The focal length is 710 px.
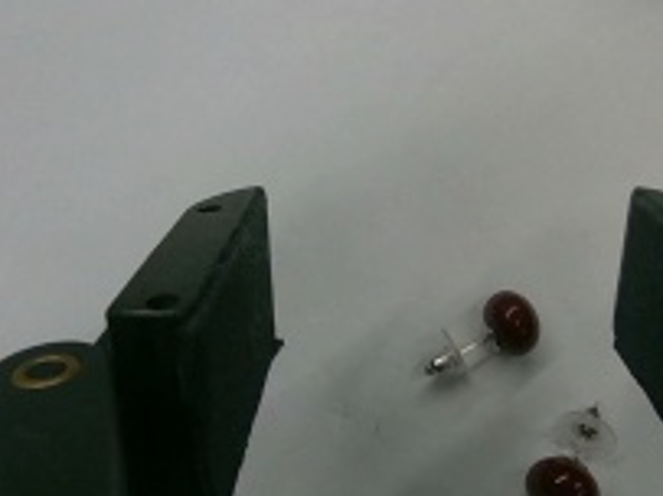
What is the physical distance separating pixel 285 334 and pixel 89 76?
0.243ft

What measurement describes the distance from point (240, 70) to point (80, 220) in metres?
0.05

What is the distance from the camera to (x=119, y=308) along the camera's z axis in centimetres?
7.5

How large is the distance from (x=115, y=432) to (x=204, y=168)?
88 millimetres

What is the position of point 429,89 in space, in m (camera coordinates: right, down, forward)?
(0.021, -0.033, 0.149)

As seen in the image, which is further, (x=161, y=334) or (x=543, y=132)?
(x=543, y=132)

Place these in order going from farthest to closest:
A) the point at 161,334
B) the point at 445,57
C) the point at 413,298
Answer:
1. the point at 445,57
2. the point at 413,298
3. the point at 161,334

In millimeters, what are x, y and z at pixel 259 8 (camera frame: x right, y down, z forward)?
(-16, -53, 162)

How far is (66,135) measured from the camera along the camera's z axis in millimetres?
153

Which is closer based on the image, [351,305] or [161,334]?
[161,334]

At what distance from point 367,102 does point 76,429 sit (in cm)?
10.1

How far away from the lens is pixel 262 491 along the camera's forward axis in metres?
0.12

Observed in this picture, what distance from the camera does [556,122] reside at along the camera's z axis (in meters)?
0.14

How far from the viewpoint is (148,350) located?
7.4 centimetres

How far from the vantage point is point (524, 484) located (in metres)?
0.12

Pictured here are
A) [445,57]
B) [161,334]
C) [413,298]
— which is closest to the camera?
[161,334]

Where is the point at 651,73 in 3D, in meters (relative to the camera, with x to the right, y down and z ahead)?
(0.068, -0.037, 0.146)

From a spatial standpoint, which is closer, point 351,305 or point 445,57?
point 351,305

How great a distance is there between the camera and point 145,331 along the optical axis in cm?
7.4

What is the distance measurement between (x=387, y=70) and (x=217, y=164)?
4.1 cm

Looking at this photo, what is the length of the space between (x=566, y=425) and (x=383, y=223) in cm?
5.0

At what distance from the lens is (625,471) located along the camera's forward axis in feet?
0.37

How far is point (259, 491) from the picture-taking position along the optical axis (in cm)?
11.9
